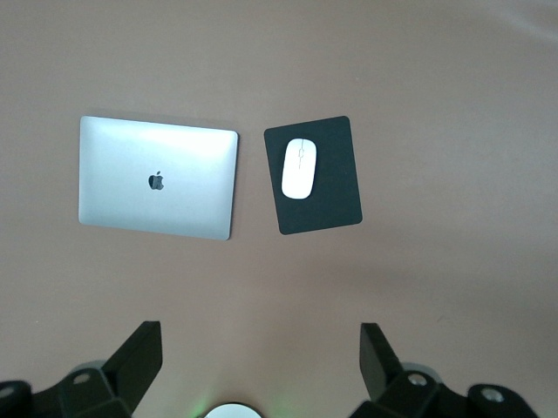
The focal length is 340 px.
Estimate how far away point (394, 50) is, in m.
0.620
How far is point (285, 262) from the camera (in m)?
0.682
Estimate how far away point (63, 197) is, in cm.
67.3
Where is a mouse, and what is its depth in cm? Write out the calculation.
Location: (298, 168)
Endpoints: (295, 199), (302, 139)
Span in the image = sqrt((302 - 295)**2 + (199 - 139)**2) = 60 px
Actual span ~ 11.3 cm
Depth = focal length * actual span / span in the image = 340 * 11.3 / 60 = 64.0 cm
